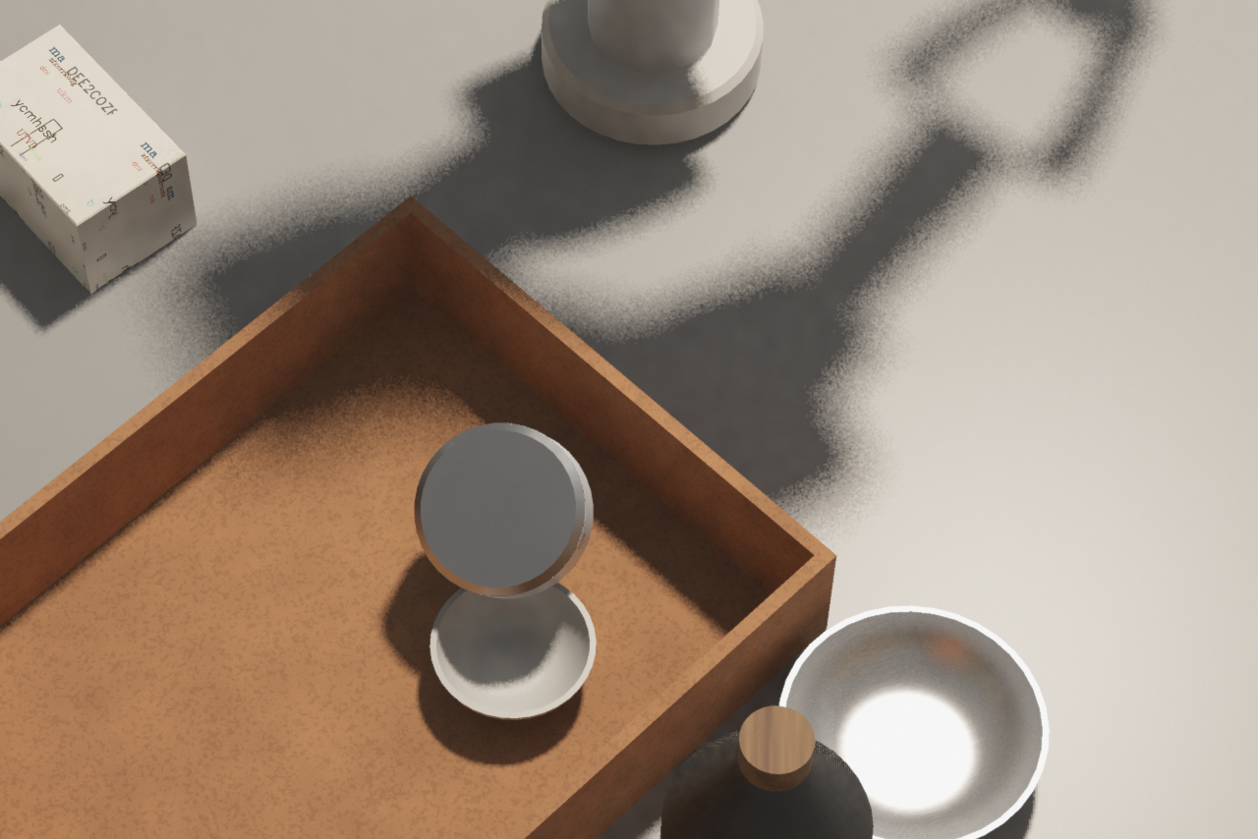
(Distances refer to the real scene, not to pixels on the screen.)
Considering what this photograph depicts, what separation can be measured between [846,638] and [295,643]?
275mm

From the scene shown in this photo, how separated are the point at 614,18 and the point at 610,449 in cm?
24.0

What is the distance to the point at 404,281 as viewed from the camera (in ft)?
5.99

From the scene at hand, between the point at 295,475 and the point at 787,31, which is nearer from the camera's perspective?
the point at 295,475

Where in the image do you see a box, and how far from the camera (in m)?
[86,162], 1.807 m

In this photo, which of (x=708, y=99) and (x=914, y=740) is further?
(x=708, y=99)

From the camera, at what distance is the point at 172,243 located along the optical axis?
1.86m

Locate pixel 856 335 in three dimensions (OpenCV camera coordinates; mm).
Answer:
(121, -45, 1836)

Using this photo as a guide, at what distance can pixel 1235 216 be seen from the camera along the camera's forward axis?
1.88 meters

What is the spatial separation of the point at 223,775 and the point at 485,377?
0.26 meters

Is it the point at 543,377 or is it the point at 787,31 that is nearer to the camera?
the point at 543,377

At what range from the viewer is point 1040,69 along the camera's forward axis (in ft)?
6.33

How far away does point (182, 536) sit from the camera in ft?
5.78

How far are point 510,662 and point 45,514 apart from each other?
0.24 metres

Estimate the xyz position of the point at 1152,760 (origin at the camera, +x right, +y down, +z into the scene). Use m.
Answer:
(0.258, 0.168, 1.708)

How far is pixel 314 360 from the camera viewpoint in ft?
5.93

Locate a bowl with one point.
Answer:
(925,719)

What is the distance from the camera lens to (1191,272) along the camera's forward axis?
1.86m

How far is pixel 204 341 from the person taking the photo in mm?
1828
